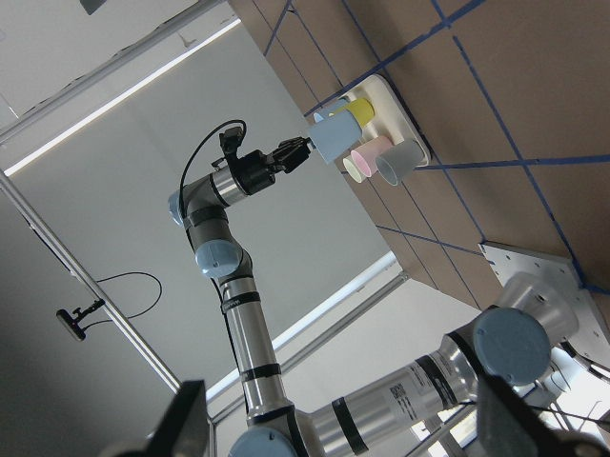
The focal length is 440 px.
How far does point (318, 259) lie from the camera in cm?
281.1

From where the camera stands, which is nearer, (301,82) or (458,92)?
(458,92)

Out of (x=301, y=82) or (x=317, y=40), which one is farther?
(x=301, y=82)

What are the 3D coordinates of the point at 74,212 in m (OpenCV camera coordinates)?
(-1.291, -0.088, 2.463)

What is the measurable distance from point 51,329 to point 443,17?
2576 mm

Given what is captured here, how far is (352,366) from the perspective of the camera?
279.6 centimetres

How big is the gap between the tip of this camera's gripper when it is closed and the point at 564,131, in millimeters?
544

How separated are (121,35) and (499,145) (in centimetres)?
238.9

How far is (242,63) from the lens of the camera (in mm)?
2564

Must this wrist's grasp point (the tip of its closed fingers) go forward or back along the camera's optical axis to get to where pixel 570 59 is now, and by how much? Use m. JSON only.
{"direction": "forward", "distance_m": 0.329}

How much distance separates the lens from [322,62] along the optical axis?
1092 mm

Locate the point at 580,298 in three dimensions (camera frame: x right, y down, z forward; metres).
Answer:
(0.462, 0.118, 0.746)

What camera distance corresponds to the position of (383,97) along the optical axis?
92.5 centimetres

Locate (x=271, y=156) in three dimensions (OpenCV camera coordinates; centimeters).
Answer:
(-7.0, -14.1, 86.5)

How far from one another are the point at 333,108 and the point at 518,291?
0.592m

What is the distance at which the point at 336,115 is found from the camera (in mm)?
872

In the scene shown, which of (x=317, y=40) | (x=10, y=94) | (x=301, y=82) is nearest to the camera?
(x=317, y=40)

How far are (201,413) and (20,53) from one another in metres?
2.848

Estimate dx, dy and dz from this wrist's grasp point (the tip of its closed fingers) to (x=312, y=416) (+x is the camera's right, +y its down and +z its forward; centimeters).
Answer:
(-0.3, 24.3, 54.8)

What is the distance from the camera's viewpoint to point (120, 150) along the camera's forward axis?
2476 mm

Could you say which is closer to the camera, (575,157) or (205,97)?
(575,157)

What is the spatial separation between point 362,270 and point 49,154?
76.61 inches

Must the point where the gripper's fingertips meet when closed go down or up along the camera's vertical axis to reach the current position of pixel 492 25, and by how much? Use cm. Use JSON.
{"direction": "up", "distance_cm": 31.3}

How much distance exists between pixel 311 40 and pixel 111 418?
244.6 centimetres

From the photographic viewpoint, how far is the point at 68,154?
95.34 inches

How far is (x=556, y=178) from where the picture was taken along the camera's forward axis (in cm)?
63.3

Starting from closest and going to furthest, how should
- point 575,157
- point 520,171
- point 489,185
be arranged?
point 575,157
point 520,171
point 489,185
